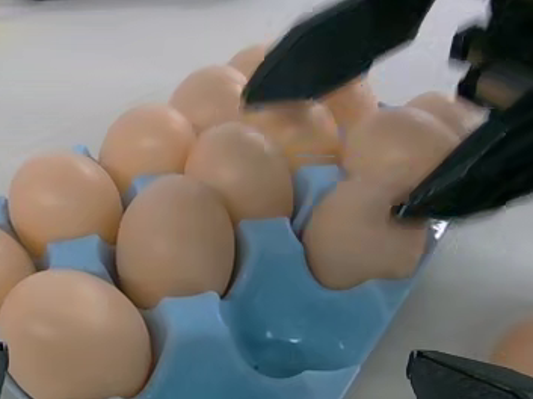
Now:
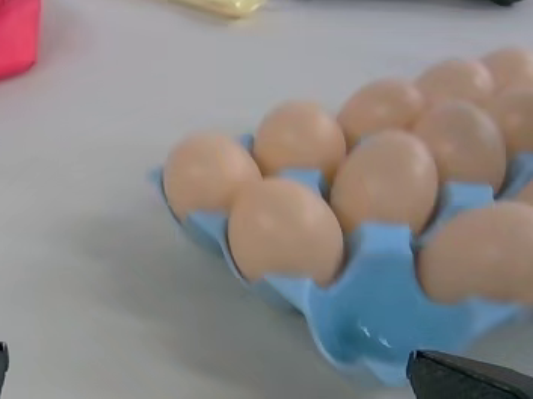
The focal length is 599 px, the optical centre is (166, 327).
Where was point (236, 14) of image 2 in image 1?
out of view
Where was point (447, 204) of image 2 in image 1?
[248, 251]
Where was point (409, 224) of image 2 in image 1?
[215, 290]
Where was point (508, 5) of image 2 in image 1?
out of view
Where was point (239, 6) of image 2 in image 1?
out of view
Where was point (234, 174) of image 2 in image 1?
out of view
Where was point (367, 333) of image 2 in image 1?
out of view
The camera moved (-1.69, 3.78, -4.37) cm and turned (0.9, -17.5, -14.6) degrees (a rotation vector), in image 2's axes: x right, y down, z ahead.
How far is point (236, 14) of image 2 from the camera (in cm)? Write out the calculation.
Same point in image 1: out of view, so can't triangulate
Depth by eye ~ 50.2 cm
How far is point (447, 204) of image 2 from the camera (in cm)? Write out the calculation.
Same point in image 1: (248, 251)
Lens distortion: small
Corrected for the turn = (248, 251) rotated by (-0.9, 17.5, 14.6) degrees = (465, 304)
Shift in y = 304 - 204 = 100 px
Pixels from centre = 304 - 327 = -23 px
Depth = (focal length * move down - pixels from centre * move ahead) / shift = (599 * 3.78 - (-23) * (-4.37)) / 100 = (2264.22 - 100.51) / 100 = 2163.71 / 100 = 21.6 cm
